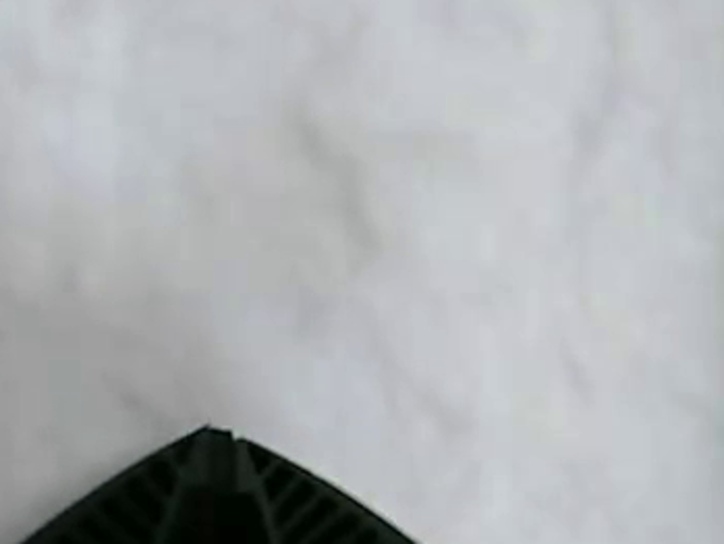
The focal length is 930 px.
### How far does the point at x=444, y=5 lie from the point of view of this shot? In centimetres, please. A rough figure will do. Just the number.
13

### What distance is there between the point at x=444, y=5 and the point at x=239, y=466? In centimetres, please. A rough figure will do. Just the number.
7

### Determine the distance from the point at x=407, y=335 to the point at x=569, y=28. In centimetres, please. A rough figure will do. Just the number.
5

